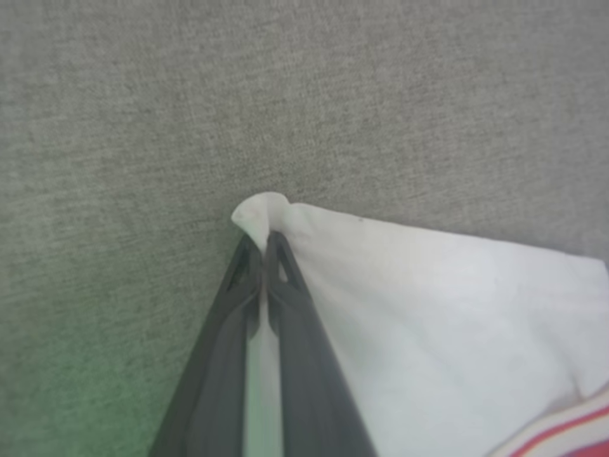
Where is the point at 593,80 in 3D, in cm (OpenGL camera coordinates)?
(10.1, 5.1, -11.0)

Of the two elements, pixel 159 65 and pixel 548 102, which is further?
pixel 548 102

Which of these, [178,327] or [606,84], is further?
[606,84]

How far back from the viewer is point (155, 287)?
0.256 feet

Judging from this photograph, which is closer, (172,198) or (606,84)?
(172,198)

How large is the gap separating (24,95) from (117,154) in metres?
0.026

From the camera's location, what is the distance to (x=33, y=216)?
69 mm

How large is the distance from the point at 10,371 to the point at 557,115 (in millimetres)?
177

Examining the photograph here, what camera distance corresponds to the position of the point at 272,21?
82 mm

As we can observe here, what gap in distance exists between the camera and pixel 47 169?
0.228 ft

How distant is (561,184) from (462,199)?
39mm

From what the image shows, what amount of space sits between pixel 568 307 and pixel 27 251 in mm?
166

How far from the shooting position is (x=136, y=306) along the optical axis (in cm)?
7.7

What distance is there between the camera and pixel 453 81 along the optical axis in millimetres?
95

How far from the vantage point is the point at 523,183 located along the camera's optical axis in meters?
0.104

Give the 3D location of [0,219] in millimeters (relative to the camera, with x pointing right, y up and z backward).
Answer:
(-73, 2, -67)

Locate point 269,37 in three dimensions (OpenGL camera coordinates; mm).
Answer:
(-9, 52, -82)

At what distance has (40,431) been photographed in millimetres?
73

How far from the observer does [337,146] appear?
88 millimetres

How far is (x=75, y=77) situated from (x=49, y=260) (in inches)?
1.79

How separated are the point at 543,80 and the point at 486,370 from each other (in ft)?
0.319
